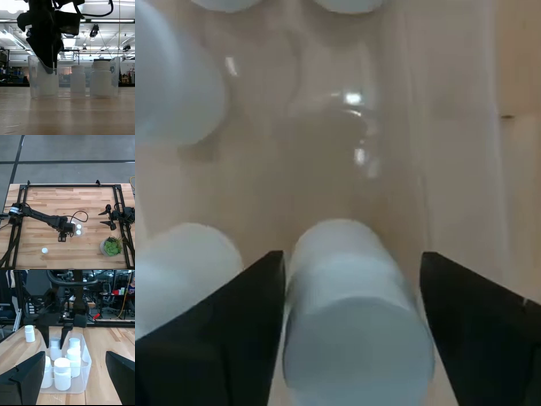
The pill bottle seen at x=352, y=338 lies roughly 0.02 metres from the fingertips.
